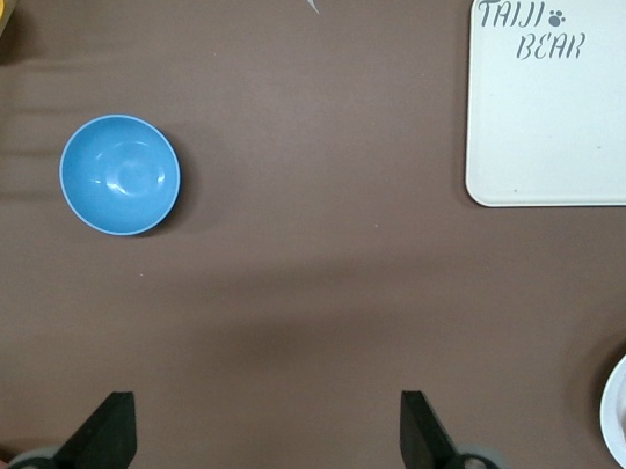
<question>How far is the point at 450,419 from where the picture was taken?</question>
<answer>23.7 inches.</answer>
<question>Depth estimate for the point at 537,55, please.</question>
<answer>21.4 inches.</answer>
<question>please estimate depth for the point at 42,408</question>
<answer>22.5 inches.</answer>
